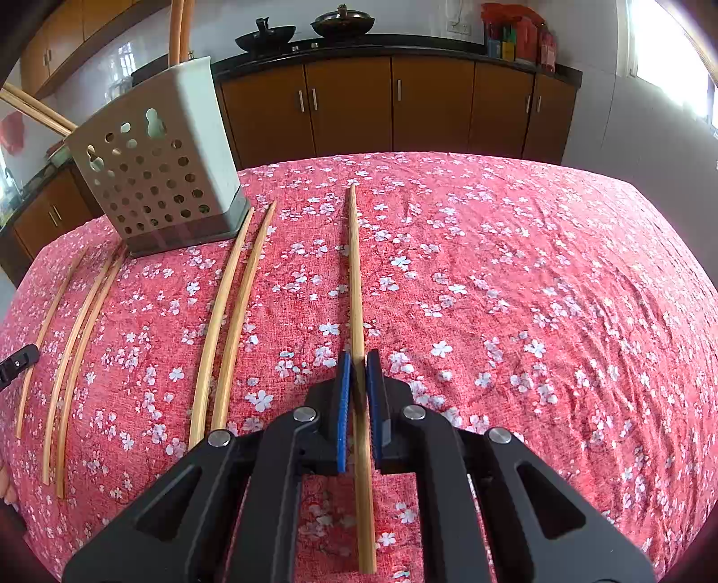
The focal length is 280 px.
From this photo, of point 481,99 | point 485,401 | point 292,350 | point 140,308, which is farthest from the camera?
point 481,99

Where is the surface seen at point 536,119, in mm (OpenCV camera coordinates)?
(1011, -981, 1106)

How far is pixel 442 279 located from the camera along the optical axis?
0.166 metres

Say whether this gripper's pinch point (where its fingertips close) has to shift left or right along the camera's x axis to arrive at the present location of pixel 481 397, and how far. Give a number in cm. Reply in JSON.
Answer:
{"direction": "right", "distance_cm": 5.7}

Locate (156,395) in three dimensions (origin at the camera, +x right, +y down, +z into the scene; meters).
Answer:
(-0.117, 0.060, 0.120)

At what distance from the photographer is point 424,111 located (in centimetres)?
110.8

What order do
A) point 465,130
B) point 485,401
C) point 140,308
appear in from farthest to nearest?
1. point 465,130
2. point 140,308
3. point 485,401

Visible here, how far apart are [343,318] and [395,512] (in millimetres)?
102

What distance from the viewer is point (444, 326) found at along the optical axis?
0.470ft

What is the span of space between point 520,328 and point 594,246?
5.92 inches

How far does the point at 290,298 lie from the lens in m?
0.162

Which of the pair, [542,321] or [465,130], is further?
[465,130]

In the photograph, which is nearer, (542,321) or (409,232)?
(542,321)

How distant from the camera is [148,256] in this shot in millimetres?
205

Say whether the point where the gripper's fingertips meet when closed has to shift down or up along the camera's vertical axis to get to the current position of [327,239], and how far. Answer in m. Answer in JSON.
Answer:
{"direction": "up", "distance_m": 0.074}

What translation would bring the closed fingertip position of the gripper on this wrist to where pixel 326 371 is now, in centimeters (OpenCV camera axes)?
(-1.7, 0.2, 0.2)

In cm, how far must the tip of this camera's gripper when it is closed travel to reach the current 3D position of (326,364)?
1.8

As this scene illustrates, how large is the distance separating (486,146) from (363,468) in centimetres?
162.0

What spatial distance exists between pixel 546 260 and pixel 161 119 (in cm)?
28.9

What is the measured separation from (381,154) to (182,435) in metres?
0.320

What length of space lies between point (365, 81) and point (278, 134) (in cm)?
47.3

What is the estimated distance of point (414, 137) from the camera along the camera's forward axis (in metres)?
1.219

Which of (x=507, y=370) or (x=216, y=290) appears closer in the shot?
(x=507, y=370)

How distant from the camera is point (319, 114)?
42.22 inches

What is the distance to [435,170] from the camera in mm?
266

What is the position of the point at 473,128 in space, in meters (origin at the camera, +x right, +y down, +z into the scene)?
(0.605, -0.855, 1.184)

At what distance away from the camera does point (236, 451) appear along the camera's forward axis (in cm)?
6.5
